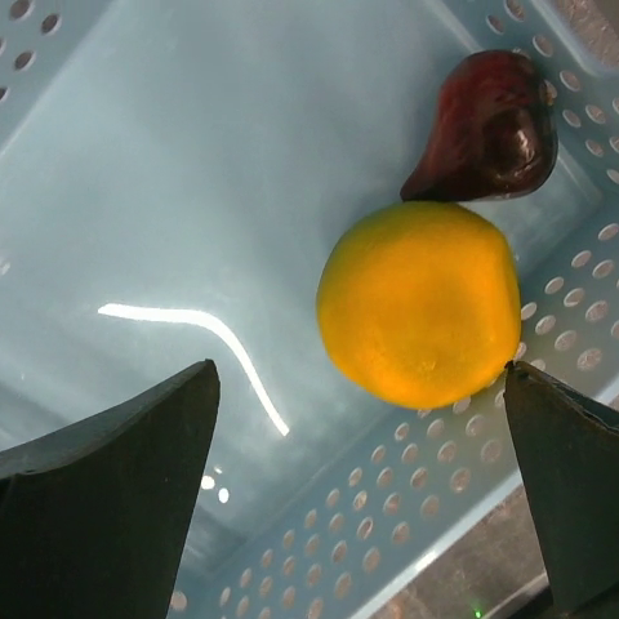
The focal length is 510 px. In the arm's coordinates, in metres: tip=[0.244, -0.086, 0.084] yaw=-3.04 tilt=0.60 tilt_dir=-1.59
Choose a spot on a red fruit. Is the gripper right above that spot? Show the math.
Red fruit: at (493, 141)
Going straight down, the gripper lands at: (355, 342)
Error right in the picture ≈ 0.046 m
Error up in the picture ≈ 0.066 m
Picture right, in the arm's axes = (cos(yaw), sin(yaw)) = (cos(-3.04), sin(-3.04)) = (-0.995, -0.101)
Picture up, in the arm's axes = (-sin(yaw), cos(yaw)) = (0.101, -0.995)
Move = error right × picture right + error up × picture up = 0.046 × (-0.995, -0.101) + 0.066 × (0.101, -0.995) = (-0.039, -0.070) m
Target = tip + move = (0.244, -0.086) + (-0.039, -0.070) = (0.205, -0.156) m
Length of the move = √((-0.039)² + (-0.070)²) = 0.080 m
Lined up (within 0.02 m)? 0.080 ≥ 0.02, so no
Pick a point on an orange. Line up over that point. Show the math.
Orange: at (419, 315)
Going straight down, the gripper lands at: (355, 342)
Error right in the picture ≈ 0.021 m
Error up in the picture ≈ 0.010 m
Picture right, in the arm's axes = (cos(yaw), sin(yaw)) = (cos(-3.04), sin(-3.04)) = (-0.995, -0.101)
Picture up, in the arm's axes = (-sin(yaw), cos(yaw)) = (0.101, -0.995)
Move = error right × picture right + error up × picture up = 0.021 × (-0.995, -0.101) + 0.010 × (0.101, -0.995) = (-0.020, -0.012) m
Target = tip + move = (0.244, -0.086) + (-0.020, -0.012) = (0.224, -0.098) m
Length of the move = √((-0.020)² + (-0.012)²) = 0.023 m
Lined up before moving (within 0.02 m)? 0.023 ≥ 0.02, so no
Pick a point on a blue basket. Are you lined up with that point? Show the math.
Blue basket: at (167, 164)
Going straight down, the gripper lands at: (355, 342)
Error right in the picture ≈ -0.071 m
Error up in the picture ≈ 0.057 m
Picture right, in the arm's axes = (cos(yaw), sin(yaw)) = (cos(-3.04), sin(-3.04)) = (-0.995, -0.101)
Picture up, in the arm's axes = (-sin(yaw), cos(yaw)) = (0.101, -0.995)
Move = error right × picture right + error up × picture up = -0.071 × (-0.995, -0.101) + 0.057 × (0.101, -0.995) = (0.076, -0.050) m
Target = tip + move = (0.244, -0.086) + (0.076, -0.050) = (0.320, -0.136) m
Length of the move = √(0.076² + (-0.050)²) = 0.091 m
Lined up (within 0.02 m)? 0.091 ≥ 0.02, so no
